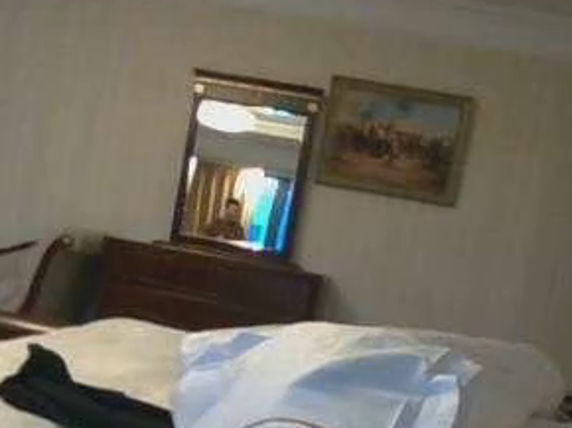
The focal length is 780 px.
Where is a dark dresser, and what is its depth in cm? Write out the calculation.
Position in the image: (174, 285)
Edge pixels: (104, 275), (316, 308)
Size in pixels = √((316 - 104)² + (308 - 275)²) = 215 px
Actual size ≈ 110.0 cm
Distance = focal length × actual size / size in pixels = 780 × 110.0 / 215 = 399.1 cm
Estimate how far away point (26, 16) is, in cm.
442.1
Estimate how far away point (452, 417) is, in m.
0.832
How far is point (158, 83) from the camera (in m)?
4.390
